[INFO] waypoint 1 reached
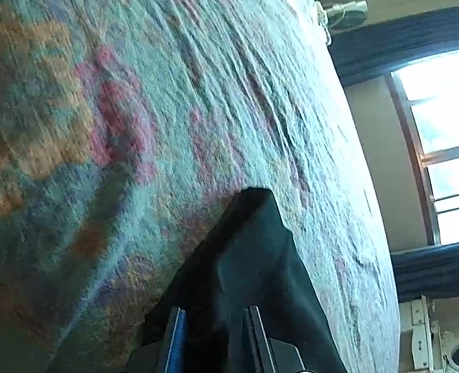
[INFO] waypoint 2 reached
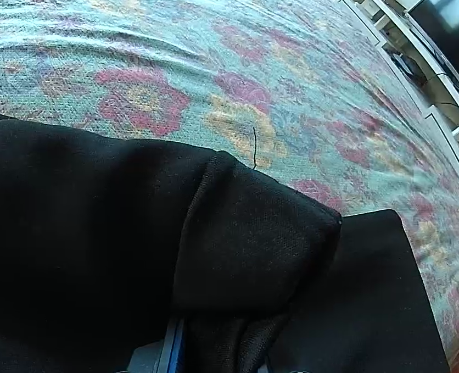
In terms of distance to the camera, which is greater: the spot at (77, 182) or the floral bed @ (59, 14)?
the floral bed @ (59, 14)
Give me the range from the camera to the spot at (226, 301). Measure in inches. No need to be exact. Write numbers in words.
four inches
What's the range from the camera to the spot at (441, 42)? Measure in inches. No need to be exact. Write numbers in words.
sixty inches
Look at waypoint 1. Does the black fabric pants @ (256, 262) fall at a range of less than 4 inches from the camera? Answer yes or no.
no
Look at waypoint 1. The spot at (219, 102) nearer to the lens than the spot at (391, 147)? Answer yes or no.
yes
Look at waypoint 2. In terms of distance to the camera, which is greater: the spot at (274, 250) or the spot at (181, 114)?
the spot at (181, 114)
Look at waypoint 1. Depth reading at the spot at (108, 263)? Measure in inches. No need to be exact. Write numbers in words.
five inches
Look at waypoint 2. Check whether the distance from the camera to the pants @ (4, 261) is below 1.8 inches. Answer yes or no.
no
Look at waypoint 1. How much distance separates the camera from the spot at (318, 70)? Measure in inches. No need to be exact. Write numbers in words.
thirty-five inches
